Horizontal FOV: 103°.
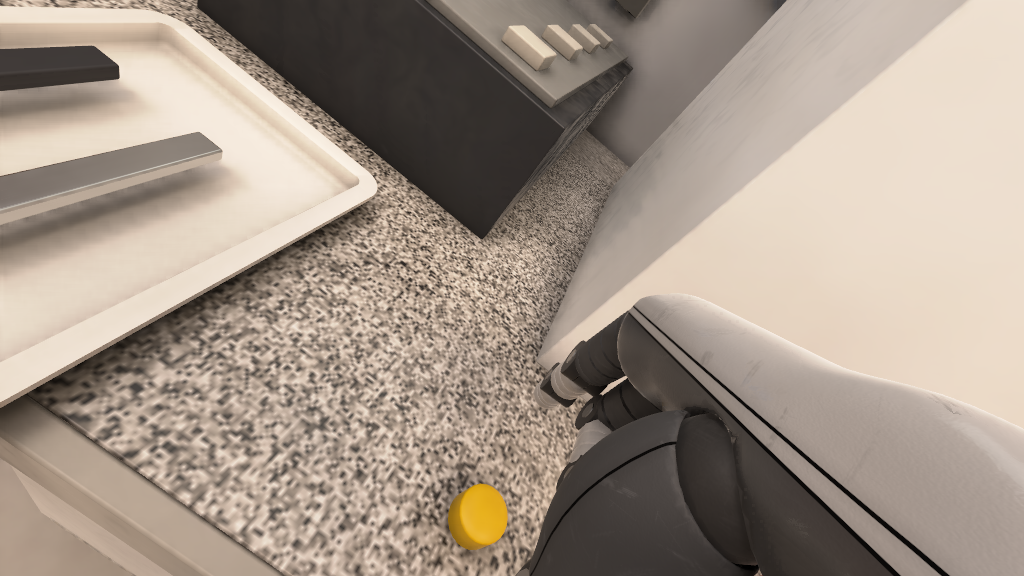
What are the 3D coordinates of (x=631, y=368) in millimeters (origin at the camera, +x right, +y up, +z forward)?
(42, -28, 144)

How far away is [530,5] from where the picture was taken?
517mm

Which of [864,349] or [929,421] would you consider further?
[864,349]

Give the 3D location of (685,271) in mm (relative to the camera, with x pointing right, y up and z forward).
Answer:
(113, 11, 267)

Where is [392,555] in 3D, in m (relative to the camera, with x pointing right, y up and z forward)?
(-0.062, -0.139, 0.212)

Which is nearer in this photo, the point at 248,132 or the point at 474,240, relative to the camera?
the point at 248,132

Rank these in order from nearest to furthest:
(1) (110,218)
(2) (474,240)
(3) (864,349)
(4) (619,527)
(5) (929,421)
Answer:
(5) (929,421)
(4) (619,527)
(1) (110,218)
(3) (864,349)
(2) (474,240)

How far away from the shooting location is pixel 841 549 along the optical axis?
0.202 feet

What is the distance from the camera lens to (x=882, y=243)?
22.2cm

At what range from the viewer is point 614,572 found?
0.092 m

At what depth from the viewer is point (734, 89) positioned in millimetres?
429

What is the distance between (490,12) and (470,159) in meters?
0.142

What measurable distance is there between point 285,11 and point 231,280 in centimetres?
26.6

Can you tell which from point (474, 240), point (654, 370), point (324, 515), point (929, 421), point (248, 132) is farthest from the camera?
point (474, 240)

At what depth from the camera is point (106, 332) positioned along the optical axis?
0.184 m

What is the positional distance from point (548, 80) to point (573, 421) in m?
0.291

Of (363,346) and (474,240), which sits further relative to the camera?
(474,240)

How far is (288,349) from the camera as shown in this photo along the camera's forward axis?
0.246 metres

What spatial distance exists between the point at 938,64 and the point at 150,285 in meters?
0.398

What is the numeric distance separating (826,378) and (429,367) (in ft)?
0.811

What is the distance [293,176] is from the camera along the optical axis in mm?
327

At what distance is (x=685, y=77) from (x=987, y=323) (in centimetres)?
66.4

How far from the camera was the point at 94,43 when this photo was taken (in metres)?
0.293
